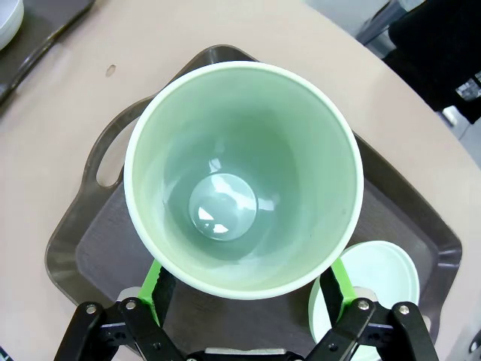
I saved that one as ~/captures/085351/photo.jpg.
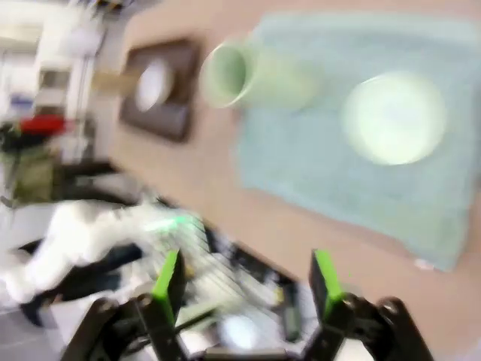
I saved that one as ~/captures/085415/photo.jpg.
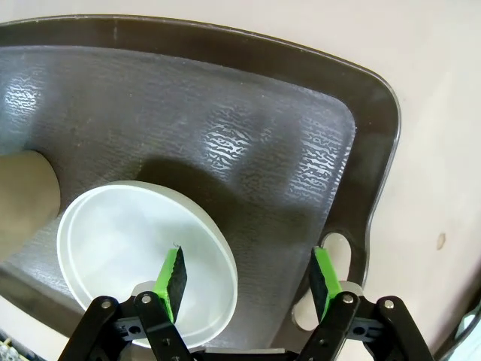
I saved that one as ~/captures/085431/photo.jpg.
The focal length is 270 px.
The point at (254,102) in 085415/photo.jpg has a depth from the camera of 342 millimetres.
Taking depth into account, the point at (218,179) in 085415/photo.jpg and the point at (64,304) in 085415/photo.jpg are 1061 millimetres apart.
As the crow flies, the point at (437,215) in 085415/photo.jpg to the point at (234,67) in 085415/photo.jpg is 349 millimetres.
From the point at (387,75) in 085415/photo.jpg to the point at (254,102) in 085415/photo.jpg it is 202 millimetres.
